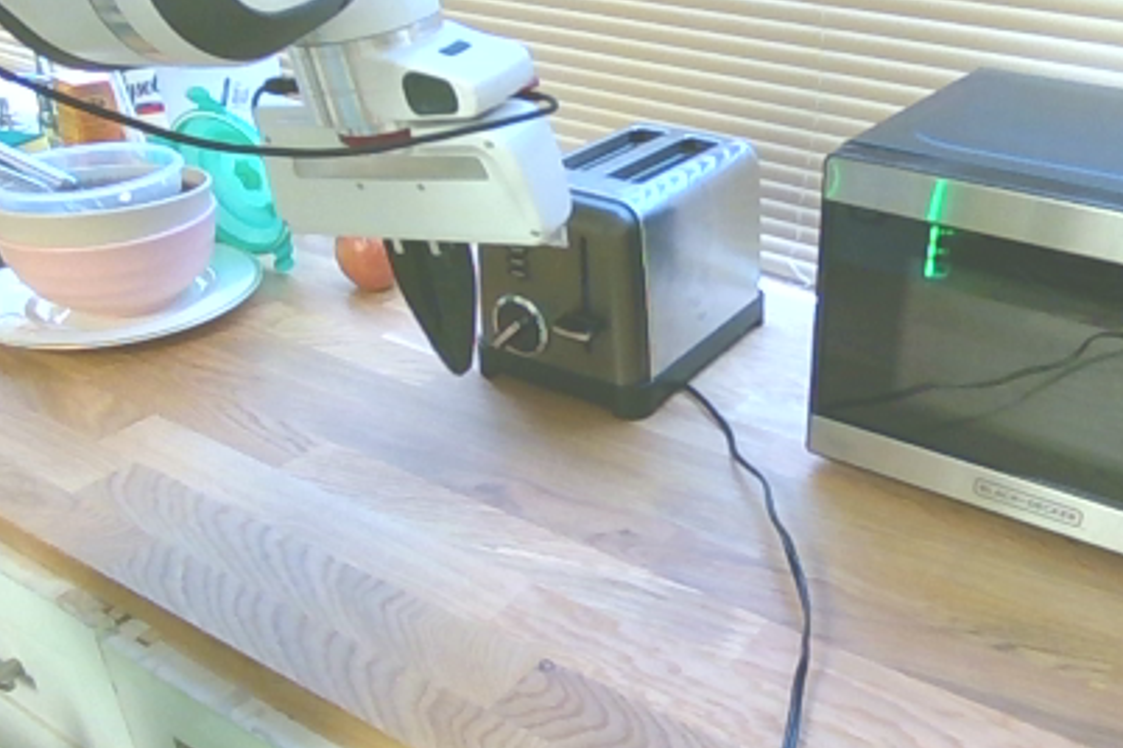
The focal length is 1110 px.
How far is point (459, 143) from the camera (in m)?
0.606
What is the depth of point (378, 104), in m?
0.589
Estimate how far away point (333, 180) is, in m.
0.658
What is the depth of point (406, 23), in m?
0.588
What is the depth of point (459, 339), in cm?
69.7
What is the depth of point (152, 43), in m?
0.512
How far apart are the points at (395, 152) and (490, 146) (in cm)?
7.3
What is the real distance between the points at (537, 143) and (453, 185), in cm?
5.6
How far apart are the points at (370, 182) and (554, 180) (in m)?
0.115
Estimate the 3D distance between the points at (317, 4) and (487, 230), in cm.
15.5
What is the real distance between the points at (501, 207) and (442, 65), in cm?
8.2
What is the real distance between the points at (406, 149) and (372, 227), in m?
0.062
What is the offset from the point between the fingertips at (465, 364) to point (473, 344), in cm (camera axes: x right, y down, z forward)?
0.7, -1.2, -0.9
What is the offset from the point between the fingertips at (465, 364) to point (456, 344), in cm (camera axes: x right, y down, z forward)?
0.0, -1.2, -2.3
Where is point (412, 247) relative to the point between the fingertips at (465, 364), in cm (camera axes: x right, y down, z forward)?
-2.1, -6.9, -5.2
